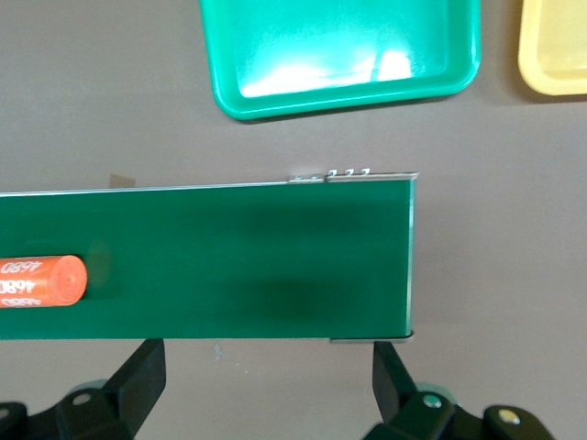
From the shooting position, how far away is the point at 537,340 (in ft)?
1.318

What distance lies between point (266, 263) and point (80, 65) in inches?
11.36

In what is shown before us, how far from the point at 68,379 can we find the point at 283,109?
434mm

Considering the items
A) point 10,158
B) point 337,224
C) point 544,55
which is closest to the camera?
point 337,224

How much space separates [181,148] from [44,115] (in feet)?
0.510

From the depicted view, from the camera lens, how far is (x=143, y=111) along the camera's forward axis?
1.234ft

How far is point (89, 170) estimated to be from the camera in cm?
39.4

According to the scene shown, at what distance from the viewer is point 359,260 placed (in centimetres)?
32.3

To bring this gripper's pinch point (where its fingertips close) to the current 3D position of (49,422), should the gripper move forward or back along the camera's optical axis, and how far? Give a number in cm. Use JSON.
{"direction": "back", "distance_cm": 6.3}

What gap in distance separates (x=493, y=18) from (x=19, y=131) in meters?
0.507

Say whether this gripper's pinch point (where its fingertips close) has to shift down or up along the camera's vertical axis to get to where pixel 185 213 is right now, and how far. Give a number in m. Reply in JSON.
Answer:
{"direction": "up", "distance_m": 0.067}

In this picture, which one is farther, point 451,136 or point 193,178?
point 193,178

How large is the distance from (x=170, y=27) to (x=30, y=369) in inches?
17.85

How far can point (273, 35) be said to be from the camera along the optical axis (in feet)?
1.155

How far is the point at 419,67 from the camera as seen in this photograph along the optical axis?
0.349 meters

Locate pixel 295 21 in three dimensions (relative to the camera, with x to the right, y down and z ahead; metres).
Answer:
(0.000, -0.197, 0.348)

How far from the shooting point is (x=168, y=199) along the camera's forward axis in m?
0.320

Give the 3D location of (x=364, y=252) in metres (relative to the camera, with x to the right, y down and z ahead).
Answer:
(0.062, 0.028, 0.322)

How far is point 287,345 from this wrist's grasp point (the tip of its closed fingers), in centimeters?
27.3

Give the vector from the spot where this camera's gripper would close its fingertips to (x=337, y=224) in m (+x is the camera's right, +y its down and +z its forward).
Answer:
(0.047, -0.057, 0.153)

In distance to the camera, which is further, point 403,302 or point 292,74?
point 292,74

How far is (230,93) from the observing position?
352 mm

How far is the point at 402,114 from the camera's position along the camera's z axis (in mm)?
361

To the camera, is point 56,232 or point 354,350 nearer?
point 56,232

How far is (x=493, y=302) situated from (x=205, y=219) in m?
0.327

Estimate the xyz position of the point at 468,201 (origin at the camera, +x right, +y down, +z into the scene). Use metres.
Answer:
(0.183, -0.021, 0.374)

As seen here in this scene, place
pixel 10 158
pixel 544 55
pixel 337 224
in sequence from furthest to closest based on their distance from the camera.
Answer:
pixel 10 158 > pixel 544 55 > pixel 337 224
